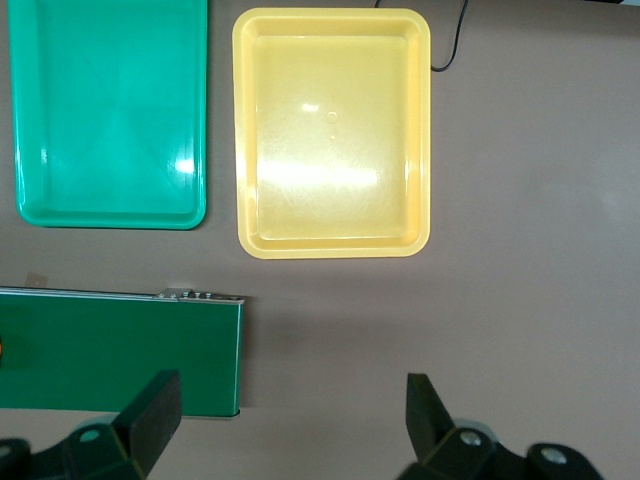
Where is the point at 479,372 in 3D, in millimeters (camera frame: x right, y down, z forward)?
(237, 198, 582)

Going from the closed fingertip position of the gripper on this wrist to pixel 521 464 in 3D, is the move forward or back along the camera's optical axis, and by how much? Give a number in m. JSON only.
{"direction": "back", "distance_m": 0.064}

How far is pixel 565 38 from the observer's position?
1.803 ft

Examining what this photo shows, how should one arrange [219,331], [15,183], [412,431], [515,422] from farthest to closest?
[515,422] > [15,183] > [219,331] > [412,431]

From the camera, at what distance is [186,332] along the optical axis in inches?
19.49

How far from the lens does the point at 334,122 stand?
546mm

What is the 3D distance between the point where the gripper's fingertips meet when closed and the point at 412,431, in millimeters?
51

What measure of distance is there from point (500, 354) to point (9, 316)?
675mm

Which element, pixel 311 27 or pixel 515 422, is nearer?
pixel 311 27

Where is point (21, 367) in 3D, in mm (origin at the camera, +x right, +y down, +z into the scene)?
(-383, 160, 488)

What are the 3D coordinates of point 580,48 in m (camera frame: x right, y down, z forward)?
(0.371, -0.278, 0.551)

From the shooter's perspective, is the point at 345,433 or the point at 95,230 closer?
the point at 95,230

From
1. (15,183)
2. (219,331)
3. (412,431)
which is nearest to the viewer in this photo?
(412,431)

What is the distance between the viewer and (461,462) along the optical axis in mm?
95

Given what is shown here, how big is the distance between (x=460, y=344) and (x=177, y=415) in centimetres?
51.1

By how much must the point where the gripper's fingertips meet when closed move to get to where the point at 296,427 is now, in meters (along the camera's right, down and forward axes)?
(-0.028, 0.219, 0.413)

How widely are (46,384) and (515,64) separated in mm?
769

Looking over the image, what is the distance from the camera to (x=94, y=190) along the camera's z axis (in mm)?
540

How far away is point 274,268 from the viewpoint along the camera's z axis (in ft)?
1.831

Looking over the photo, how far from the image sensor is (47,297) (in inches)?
19.02

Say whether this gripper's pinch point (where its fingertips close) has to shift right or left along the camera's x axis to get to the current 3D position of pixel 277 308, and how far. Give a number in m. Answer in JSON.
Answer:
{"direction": "left", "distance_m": 0.054}

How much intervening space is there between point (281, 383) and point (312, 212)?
0.256m

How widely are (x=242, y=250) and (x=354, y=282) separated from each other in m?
0.168

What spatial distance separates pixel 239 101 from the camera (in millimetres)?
513

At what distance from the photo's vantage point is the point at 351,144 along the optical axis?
0.549 m

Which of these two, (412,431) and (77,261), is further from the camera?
(77,261)

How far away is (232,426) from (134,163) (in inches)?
16.05
